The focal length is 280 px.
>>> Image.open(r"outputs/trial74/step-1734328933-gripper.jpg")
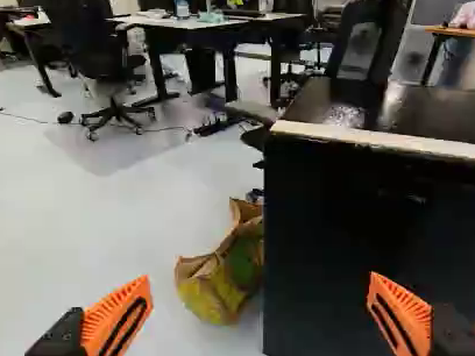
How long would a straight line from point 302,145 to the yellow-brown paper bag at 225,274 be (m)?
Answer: 0.68
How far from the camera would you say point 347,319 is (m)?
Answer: 0.61
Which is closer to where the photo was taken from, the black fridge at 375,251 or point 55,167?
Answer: black fridge at 375,251
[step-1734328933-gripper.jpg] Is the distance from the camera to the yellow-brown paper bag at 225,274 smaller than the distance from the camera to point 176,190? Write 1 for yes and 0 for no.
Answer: 1
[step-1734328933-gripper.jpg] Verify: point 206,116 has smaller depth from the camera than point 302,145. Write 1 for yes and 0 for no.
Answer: 0
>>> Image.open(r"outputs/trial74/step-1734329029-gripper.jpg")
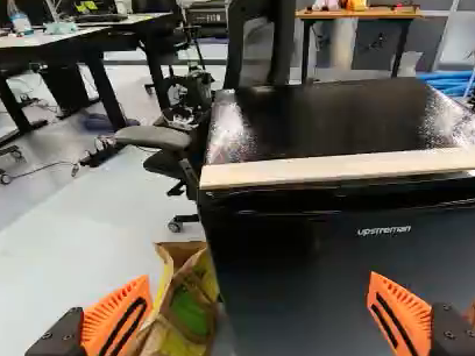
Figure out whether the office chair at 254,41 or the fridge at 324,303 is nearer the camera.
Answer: fridge
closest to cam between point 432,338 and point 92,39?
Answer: point 432,338
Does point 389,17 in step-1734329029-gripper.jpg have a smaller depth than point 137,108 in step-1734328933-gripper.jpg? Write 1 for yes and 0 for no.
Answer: 1
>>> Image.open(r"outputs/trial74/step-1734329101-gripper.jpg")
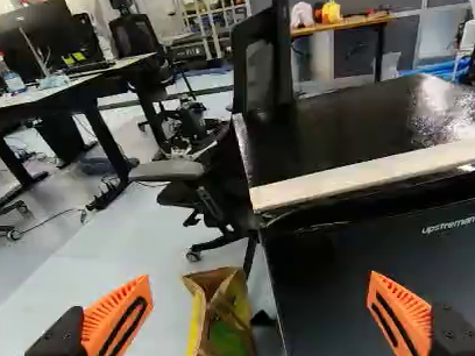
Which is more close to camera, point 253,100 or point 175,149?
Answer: point 253,100
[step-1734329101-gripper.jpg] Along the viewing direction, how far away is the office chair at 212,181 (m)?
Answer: 0.86
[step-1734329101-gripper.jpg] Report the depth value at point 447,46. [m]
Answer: 2.72
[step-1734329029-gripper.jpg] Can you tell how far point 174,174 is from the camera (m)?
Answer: 1.08
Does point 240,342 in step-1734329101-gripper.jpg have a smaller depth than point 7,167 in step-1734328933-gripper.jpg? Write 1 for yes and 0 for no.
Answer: 1
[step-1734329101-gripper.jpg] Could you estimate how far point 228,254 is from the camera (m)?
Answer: 1.38
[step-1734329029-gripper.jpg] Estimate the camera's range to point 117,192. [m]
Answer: 1.81
